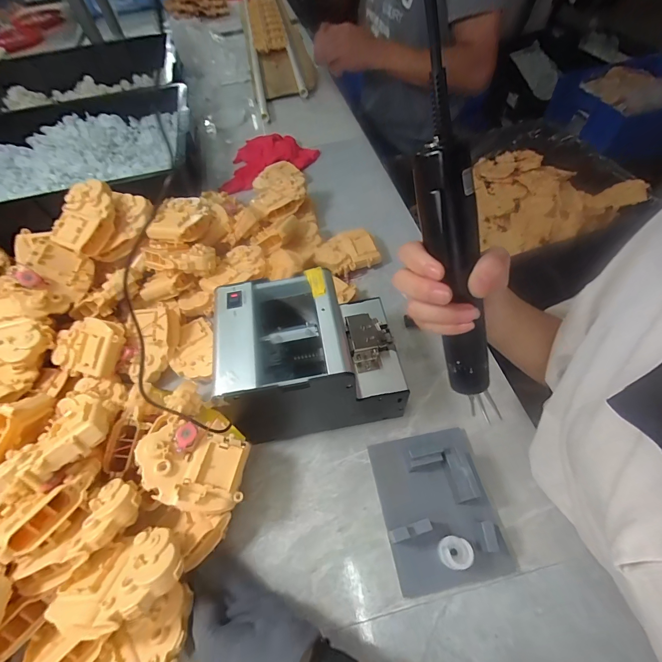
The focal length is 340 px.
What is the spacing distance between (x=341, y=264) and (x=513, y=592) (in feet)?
1.391

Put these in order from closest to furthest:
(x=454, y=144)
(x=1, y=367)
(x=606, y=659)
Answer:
(x=454, y=144), (x=606, y=659), (x=1, y=367)

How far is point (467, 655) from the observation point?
29.0cm

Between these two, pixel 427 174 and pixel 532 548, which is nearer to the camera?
pixel 427 174

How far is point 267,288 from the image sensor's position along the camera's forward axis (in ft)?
1.174

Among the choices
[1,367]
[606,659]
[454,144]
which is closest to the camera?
[454,144]

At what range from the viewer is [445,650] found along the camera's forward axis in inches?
11.55

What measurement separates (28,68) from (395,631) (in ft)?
4.768

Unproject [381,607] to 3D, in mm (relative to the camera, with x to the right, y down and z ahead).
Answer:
(46, 256, 314)

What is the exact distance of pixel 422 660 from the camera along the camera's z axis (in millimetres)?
291

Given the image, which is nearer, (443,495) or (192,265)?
(443,495)

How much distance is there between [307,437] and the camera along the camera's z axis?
40.4 centimetres

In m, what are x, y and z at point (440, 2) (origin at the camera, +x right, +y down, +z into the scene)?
(0.230, -0.693, 0.717)

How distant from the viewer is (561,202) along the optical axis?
0.773 meters

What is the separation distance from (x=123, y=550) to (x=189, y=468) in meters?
0.084

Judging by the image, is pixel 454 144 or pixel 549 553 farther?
pixel 549 553

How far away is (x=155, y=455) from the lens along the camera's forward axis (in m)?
0.308

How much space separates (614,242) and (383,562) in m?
0.830

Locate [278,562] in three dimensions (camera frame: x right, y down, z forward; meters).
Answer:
(-0.052, 0.230, 0.338)

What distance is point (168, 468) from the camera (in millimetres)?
306

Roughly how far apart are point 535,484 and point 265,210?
50.8cm

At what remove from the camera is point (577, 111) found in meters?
1.460

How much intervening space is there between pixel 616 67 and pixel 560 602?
212.5 cm
